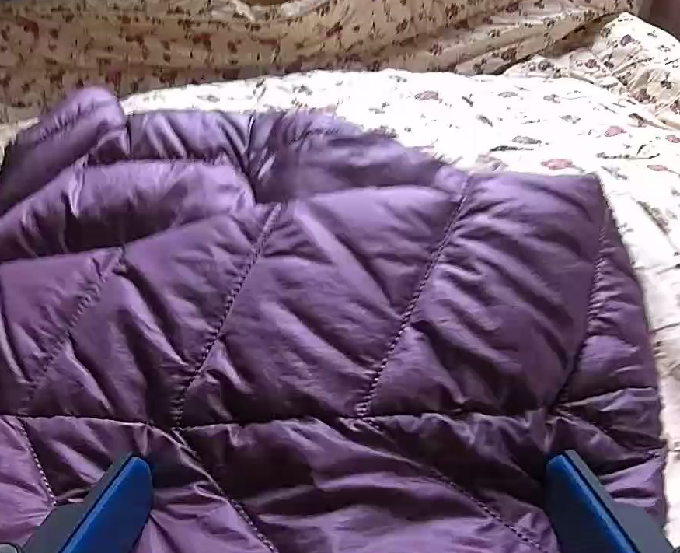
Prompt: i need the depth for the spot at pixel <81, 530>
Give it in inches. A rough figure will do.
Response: 3in.

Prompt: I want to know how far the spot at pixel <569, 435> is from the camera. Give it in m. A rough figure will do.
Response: 0.11m.

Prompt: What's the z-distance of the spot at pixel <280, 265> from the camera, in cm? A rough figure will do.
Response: 13cm.

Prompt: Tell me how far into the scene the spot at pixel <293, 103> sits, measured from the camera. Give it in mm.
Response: 421mm.

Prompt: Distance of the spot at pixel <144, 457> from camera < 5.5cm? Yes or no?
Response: No.

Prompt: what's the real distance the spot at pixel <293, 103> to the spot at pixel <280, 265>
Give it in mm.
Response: 328mm.

